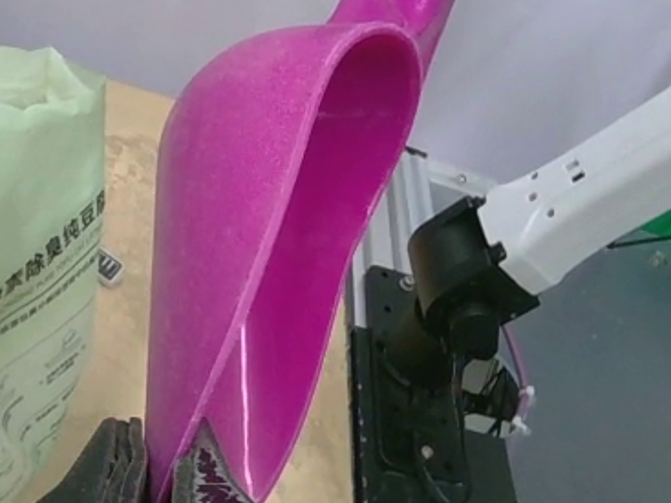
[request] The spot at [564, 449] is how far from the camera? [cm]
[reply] Looks like 66.1 cm.
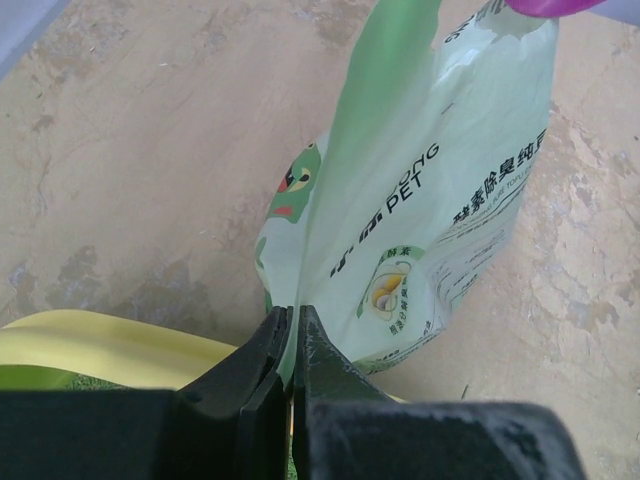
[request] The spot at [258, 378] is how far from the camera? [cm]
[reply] Looks like 8.3 cm.
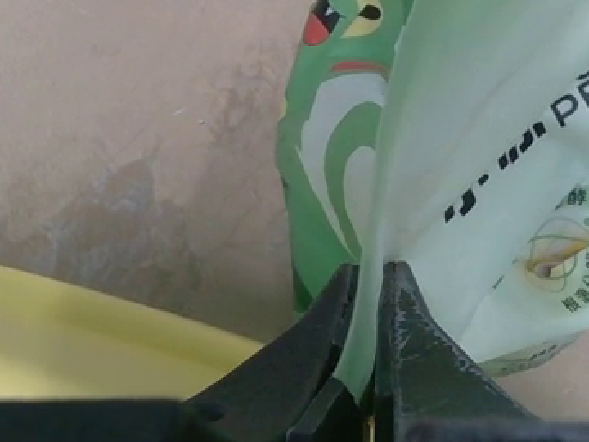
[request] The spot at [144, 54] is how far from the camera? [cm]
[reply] Looks like 37.7 cm.
